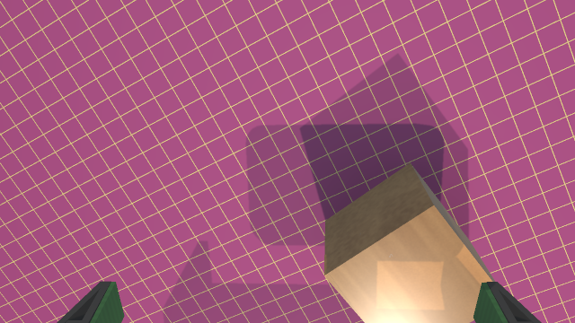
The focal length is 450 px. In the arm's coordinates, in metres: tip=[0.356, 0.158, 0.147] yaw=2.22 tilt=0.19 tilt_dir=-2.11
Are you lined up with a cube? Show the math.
Cube: at (402, 256)
Spot straight below the gripper: (311, 176)
Error right in the image ~ 0.033 m
Error up in the image ~ -0.013 m
Image right, in the arm's axes = (cos(yaw), sin(yaw)) = (cos(2.22), sin(2.22)) = (-0.605, 0.797)
Image up, in the arm's axes = (-sin(yaw), cos(yaw)) = (-0.797, -0.605)
Move = error right * image right + error up * image up = 0.033 * (-0.605, 0.797) + (-0.013) * (-0.797, -0.605) = (-0.010, 0.034) m
Target = tip + move = (0.356, 0.158) + (-0.010, 0.034) = (0.346, 0.192) m
Length of the move = sqrt((-0.010)**2 + 0.034**2) = 0.035 m
Lined up (within 0.02 m)? 0.035 >= 0.02, so no
